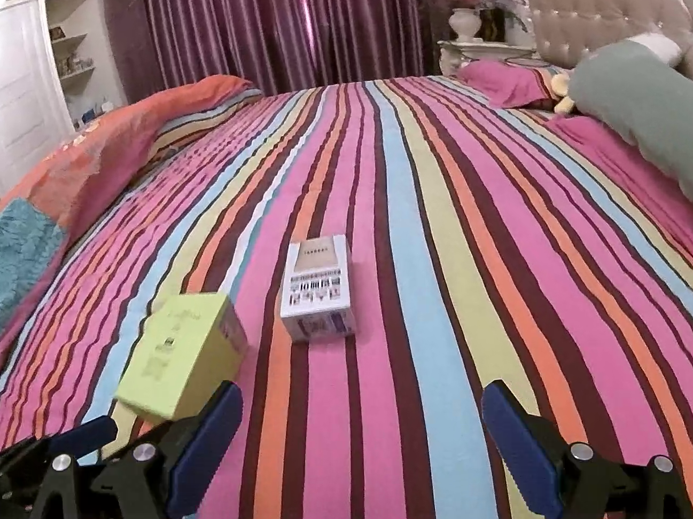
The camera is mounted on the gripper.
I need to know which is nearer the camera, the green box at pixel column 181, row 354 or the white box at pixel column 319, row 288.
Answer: The green box.
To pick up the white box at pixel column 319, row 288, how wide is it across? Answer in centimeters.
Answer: 4.8 cm.
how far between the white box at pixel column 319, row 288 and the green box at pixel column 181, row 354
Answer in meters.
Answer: 0.100 m.
